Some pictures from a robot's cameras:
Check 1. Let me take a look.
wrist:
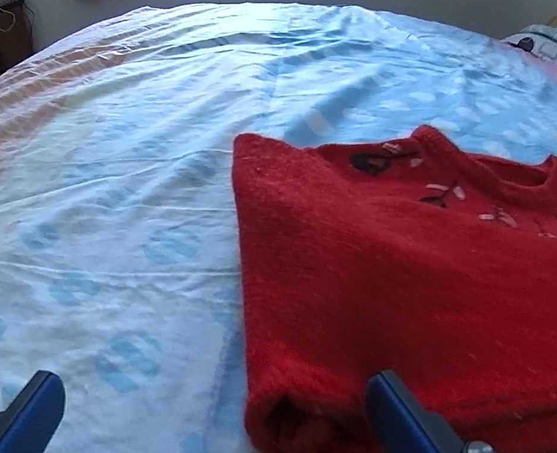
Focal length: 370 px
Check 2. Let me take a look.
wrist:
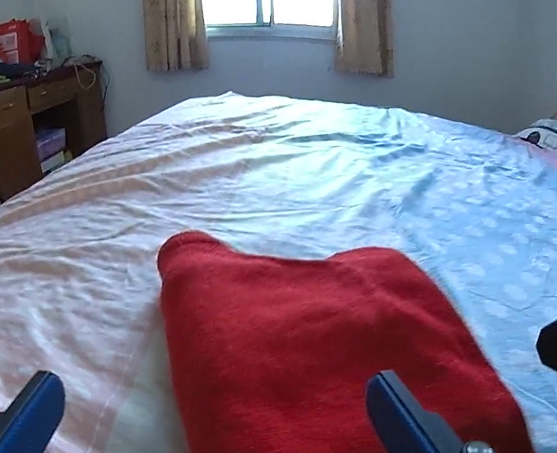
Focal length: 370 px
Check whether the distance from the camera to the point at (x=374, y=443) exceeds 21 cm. no
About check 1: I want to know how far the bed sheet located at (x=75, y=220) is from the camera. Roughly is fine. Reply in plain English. Around 20 cm.
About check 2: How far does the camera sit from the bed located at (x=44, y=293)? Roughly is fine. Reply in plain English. Close to 26 cm.
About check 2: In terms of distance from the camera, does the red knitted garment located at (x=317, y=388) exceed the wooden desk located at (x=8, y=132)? no
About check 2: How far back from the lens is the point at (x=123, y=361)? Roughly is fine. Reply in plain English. It's 22 cm away.
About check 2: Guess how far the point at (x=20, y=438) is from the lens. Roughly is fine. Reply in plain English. 6 cm, roughly.
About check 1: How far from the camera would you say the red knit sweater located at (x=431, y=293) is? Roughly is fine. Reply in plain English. Approximately 14 cm.
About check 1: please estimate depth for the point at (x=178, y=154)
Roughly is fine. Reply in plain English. Estimated at 25 cm.
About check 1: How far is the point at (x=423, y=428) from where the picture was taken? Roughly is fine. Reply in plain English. 7 cm.
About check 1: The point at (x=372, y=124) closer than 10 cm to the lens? no
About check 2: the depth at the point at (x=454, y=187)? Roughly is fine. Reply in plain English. Depth: 61 cm.
